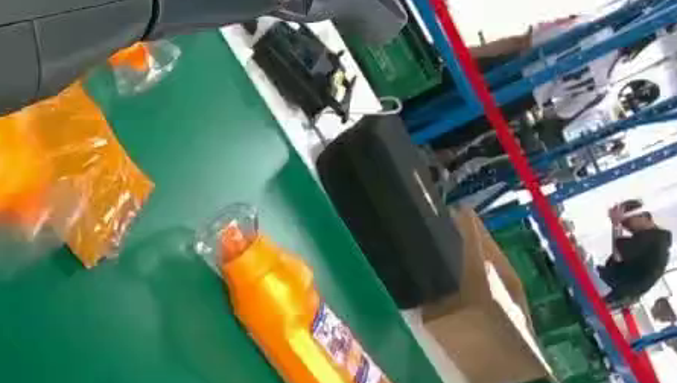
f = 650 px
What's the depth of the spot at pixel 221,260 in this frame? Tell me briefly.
The depth is 58.6 cm.

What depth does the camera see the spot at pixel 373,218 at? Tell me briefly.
Somewhere near 95.6 cm.

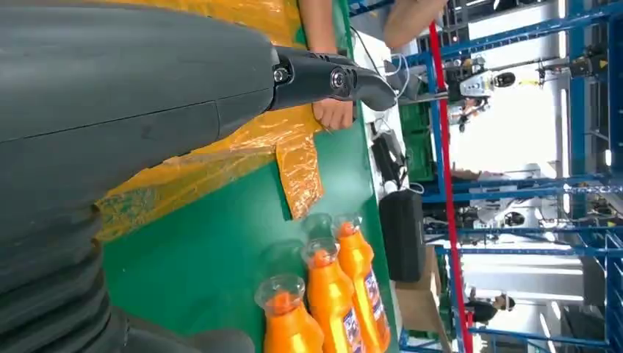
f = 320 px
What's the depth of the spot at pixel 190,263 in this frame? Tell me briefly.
The depth is 32.7 cm.

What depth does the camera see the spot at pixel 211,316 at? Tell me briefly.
Somewhere near 34.7 cm.

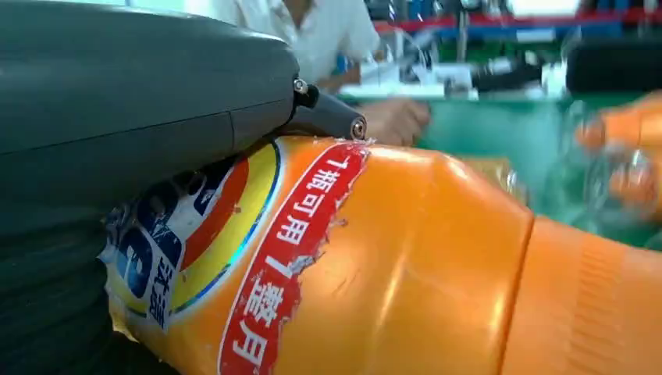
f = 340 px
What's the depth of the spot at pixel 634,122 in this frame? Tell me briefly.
The depth is 34.6 cm.

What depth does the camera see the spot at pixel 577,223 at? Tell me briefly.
Somewhere near 28.4 cm.

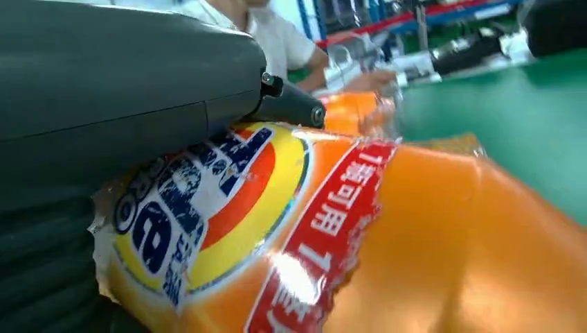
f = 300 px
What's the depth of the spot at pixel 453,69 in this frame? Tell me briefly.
The depth is 68.6 cm.

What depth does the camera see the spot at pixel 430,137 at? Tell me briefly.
Somewhere near 40.1 cm.

